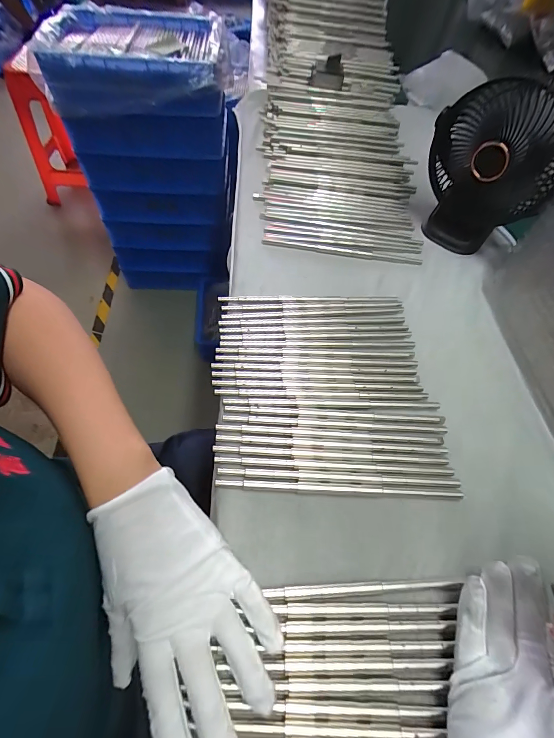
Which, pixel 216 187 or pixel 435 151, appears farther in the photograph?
pixel 216 187

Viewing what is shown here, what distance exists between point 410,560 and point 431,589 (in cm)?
2.3

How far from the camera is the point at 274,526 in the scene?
280 mm

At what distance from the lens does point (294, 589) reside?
0.255 meters

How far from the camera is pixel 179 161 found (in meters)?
0.991

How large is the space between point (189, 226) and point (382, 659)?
3.955 feet

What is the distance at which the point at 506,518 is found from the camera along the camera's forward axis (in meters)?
0.297

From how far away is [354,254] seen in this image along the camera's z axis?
1.544ft

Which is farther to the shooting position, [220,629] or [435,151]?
[435,151]

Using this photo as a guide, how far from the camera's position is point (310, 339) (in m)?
0.380

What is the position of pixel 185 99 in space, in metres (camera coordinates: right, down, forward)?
(-0.224, -0.665, 0.878)

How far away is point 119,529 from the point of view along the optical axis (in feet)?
0.762

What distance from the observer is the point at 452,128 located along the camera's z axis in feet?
1.348

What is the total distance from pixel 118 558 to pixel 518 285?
1.538 feet

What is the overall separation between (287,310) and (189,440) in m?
0.233

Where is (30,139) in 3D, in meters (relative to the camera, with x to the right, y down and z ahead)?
(-1.015, -0.945, 1.462)

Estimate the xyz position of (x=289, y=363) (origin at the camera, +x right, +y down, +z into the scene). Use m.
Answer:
(0.013, -0.005, 0.362)

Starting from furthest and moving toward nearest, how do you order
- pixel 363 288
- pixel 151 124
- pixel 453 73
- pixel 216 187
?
pixel 216 187 → pixel 151 124 → pixel 453 73 → pixel 363 288

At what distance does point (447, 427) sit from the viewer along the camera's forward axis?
0.340 metres

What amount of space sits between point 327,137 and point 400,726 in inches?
28.31

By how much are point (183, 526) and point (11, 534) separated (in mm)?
98

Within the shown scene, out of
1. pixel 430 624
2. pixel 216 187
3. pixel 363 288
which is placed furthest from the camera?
pixel 216 187

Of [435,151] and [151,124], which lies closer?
[435,151]
